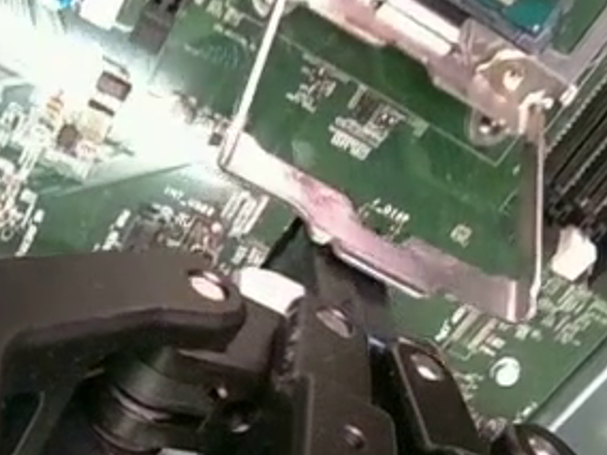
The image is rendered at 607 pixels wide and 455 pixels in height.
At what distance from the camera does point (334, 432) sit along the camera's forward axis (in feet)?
0.297

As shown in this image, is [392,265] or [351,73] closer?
[392,265]

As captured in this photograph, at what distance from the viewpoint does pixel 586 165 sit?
200 mm

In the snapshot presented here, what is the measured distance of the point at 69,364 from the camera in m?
0.094

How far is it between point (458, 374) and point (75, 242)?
105 mm

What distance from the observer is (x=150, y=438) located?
10.8 centimetres

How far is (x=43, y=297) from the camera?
3.64 inches

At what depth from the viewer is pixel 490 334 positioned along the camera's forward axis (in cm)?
22.1

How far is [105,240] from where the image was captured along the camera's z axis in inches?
8.13

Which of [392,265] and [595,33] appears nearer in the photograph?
[392,265]

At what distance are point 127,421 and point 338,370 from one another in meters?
0.031

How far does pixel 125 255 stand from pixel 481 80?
10.3 cm

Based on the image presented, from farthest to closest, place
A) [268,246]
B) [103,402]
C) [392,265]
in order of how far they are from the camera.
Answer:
[268,246] > [392,265] > [103,402]

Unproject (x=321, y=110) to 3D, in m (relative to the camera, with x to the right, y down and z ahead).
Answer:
(0.004, -0.026, 0.193)

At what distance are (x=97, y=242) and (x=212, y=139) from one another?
3.9 centimetres

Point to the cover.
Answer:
[424,250]

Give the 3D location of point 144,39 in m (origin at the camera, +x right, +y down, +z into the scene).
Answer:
(-0.031, -0.036, 0.169)

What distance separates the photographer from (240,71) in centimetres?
18.9
